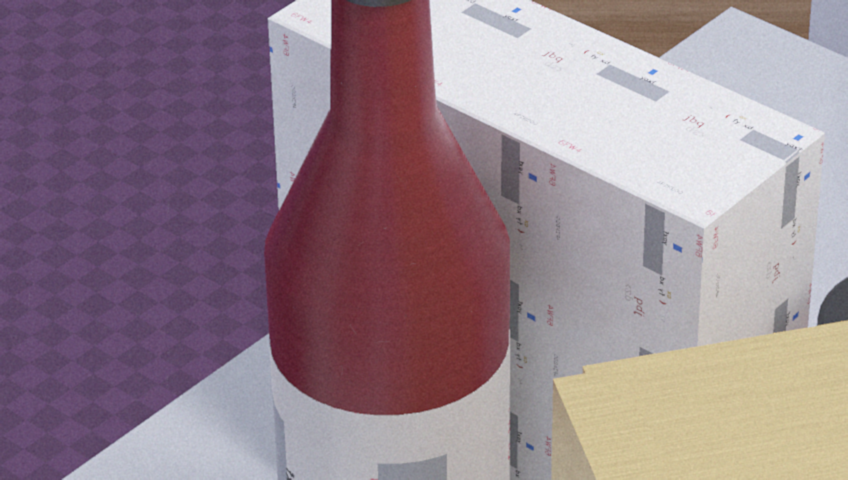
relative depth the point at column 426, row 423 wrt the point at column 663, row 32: -66.4 inches
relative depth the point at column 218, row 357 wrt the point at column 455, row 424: 66.5 inches
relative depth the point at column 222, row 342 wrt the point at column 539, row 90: 66.3 inches
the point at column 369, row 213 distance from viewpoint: 34.0 inches
